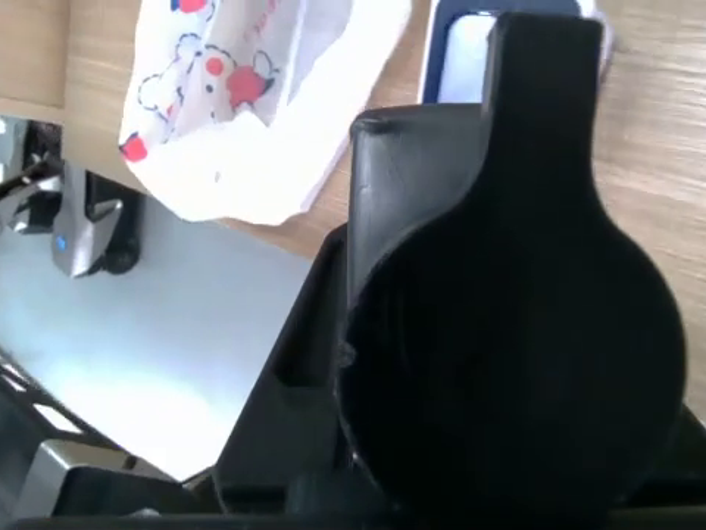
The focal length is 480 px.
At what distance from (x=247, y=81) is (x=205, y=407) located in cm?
148.1

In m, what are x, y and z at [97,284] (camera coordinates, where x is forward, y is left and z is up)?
(2.085, 1.053, -0.082)

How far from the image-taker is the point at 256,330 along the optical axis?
1563mm

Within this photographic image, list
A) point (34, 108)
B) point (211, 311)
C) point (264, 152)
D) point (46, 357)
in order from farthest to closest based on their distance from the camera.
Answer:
point (46, 357) > point (211, 311) > point (34, 108) > point (264, 152)

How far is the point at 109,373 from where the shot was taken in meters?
2.052

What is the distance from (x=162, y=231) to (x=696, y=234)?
5.916ft

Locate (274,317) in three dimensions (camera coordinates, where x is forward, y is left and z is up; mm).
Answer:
(1522, 241, -161)

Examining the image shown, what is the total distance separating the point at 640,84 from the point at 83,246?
1.924 metres

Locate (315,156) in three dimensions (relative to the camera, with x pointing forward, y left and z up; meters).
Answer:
(0.366, 0.028, 0.082)

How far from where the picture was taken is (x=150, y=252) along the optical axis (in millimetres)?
1867

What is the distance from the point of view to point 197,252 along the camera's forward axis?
1715 mm

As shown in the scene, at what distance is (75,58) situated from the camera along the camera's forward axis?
63.6 cm

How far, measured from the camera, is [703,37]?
250mm

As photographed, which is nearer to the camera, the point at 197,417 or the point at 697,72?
the point at 697,72

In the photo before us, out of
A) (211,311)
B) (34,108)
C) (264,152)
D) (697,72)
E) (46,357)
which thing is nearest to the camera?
(697,72)

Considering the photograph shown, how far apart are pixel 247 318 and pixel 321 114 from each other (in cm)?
131.3

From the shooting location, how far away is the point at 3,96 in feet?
2.078

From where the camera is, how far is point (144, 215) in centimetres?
188.5

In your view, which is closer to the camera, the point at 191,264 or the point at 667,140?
the point at 667,140

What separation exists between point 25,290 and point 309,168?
260.3 cm

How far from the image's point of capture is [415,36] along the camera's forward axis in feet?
1.164

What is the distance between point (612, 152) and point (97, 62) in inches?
23.47

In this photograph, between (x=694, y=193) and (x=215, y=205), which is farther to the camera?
(x=215, y=205)
